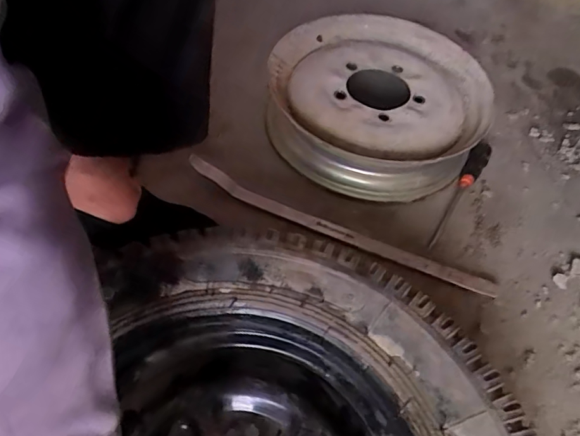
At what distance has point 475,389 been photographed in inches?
17.56

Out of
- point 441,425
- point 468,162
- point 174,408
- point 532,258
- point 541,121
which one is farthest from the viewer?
point 541,121

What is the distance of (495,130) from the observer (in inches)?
34.22

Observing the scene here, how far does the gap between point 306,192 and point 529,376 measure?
397 millimetres

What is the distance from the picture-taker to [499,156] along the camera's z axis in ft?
2.738

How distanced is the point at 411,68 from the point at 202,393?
26.18 inches

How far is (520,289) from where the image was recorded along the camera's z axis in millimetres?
666

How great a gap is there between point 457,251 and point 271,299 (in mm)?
339

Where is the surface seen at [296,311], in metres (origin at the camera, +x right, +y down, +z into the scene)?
(0.007, 0.099, 0.491)

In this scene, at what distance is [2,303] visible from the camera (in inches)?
7.77

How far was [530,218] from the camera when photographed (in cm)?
74.0

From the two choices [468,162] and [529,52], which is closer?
[468,162]

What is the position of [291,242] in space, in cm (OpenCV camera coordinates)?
(0.2, 2.8, 53.8)

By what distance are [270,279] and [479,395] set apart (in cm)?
23.3

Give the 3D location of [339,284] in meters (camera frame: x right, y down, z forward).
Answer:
(0.054, 0.072, 0.502)

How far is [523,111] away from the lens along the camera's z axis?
908 mm

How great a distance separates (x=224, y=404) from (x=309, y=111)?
1.545ft

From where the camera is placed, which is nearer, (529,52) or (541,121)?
(541,121)

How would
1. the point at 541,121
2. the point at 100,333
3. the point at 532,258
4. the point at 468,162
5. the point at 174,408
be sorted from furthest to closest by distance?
the point at 541,121
the point at 468,162
the point at 532,258
the point at 174,408
the point at 100,333

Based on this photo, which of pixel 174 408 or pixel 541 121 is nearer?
pixel 174 408

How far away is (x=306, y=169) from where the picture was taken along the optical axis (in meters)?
0.769

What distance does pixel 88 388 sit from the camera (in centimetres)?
24.6

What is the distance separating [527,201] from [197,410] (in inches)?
23.86
